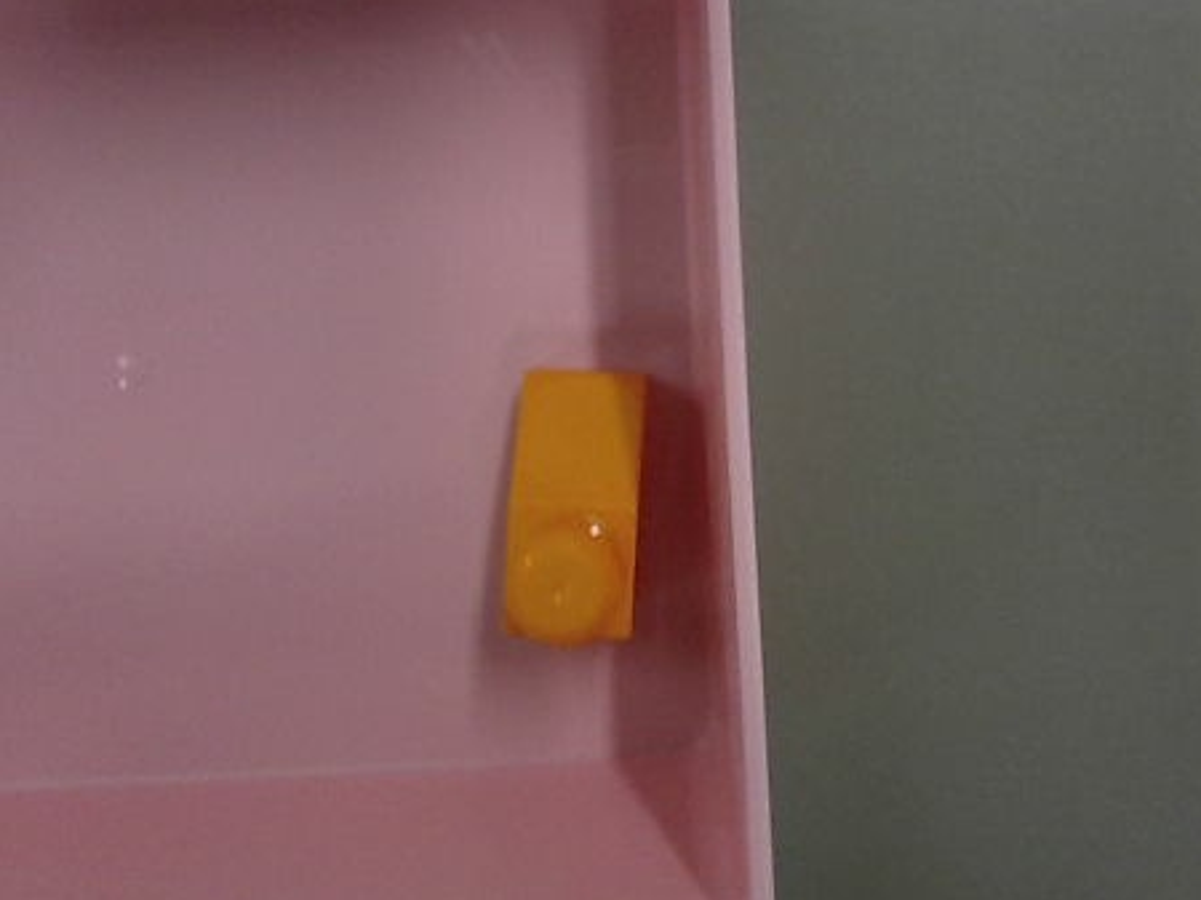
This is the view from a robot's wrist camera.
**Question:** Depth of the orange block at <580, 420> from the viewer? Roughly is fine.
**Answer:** 0.30 meters

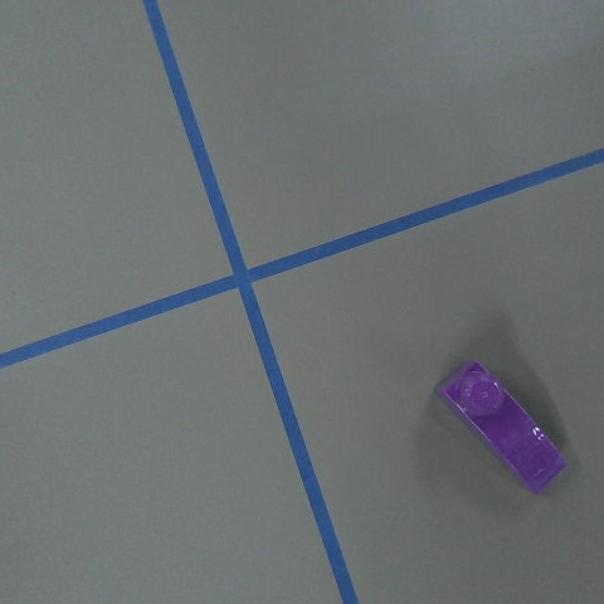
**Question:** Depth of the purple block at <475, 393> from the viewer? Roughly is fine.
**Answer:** 0.36 meters

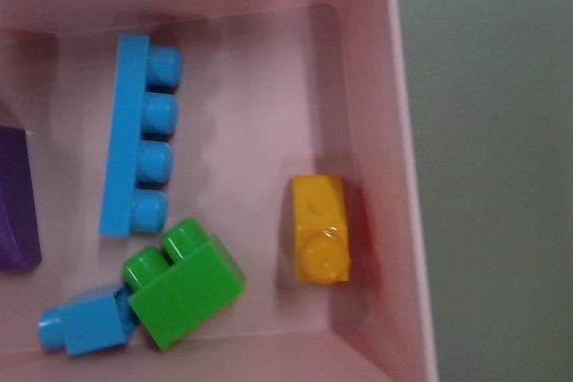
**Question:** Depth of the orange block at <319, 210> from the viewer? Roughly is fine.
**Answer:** 0.29 meters

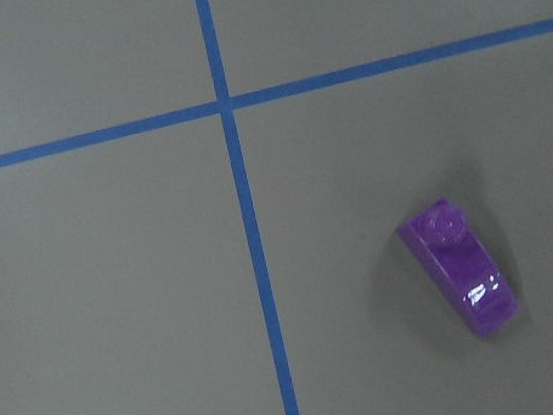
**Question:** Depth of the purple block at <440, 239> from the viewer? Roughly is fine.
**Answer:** 0.36 meters

